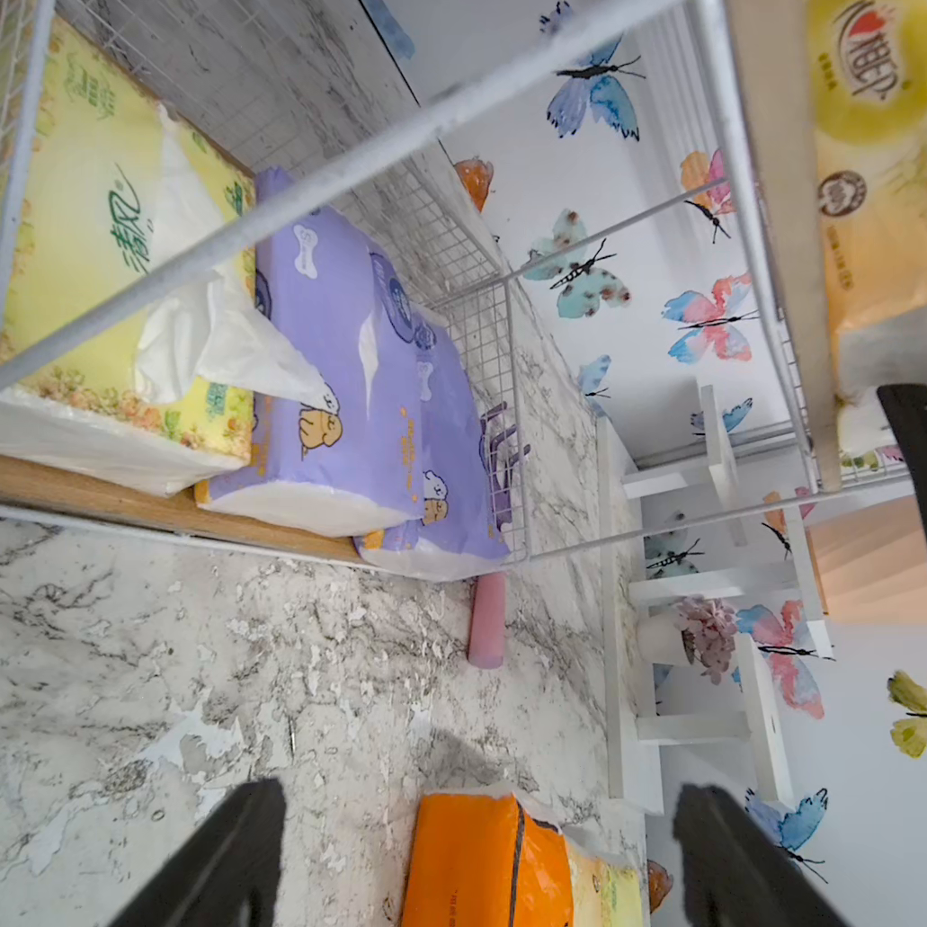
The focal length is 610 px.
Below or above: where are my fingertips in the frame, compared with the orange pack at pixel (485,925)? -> Above
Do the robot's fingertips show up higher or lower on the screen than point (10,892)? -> Higher
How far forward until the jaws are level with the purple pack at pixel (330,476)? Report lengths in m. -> Around 0.155 metres
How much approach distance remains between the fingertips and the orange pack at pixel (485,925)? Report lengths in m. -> Around 0.114 metres
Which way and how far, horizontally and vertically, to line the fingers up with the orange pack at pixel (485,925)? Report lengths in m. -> Right by 0.004 metres and down by 0.242 metres
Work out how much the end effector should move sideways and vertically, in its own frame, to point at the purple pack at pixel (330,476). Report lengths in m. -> Left by 0.060 metres and down by 0.025 metres
